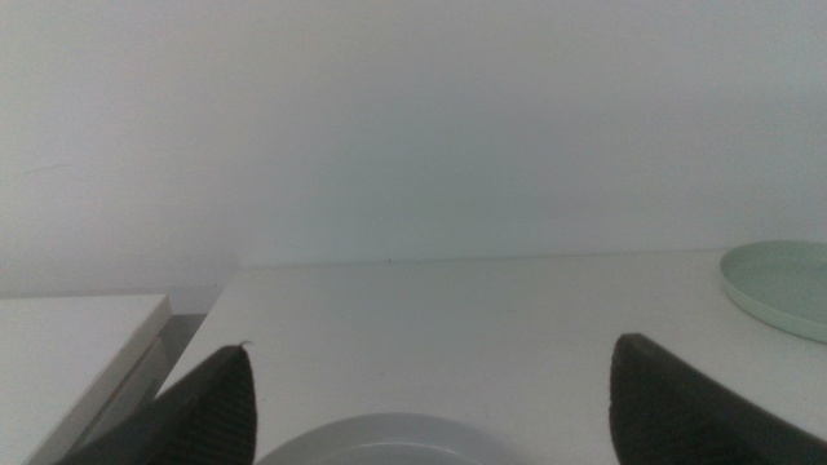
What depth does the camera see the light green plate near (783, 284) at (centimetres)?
56.3 cm.
